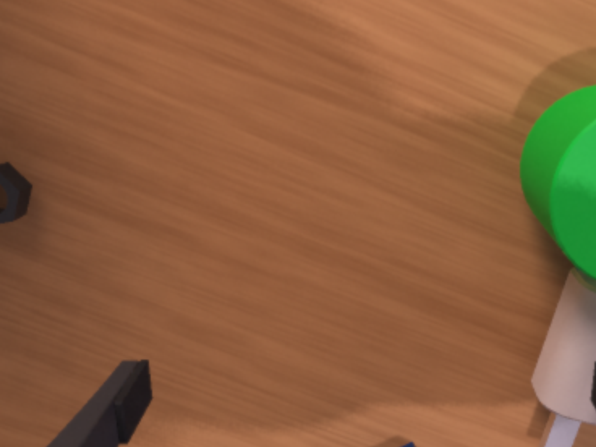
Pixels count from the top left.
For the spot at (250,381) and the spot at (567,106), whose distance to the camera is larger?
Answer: The spot at (250,381)
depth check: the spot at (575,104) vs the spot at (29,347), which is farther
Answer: The spot at (29,347)
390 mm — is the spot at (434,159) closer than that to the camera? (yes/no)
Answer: Yes
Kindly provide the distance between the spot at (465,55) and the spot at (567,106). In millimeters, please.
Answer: ~25 mm
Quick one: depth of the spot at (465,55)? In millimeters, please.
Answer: ~162 mm
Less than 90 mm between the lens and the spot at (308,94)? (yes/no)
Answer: No
